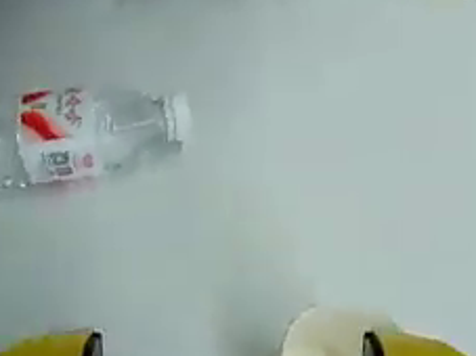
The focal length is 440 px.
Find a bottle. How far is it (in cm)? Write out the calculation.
Pixel: (66, 135)
Opposite edges: (63, 89), (76, 178)
Size in the image = sqrt((76 - 63)^2 + (178 - 89)^2) = 90 px
Actual size: about 5.8 cm
Distance = focal length * actual size / size in the image = 440 * 5.8 / 90 = 28.4 cm
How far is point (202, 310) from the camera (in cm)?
25.7
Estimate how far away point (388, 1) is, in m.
0.472
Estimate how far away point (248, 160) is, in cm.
32.5
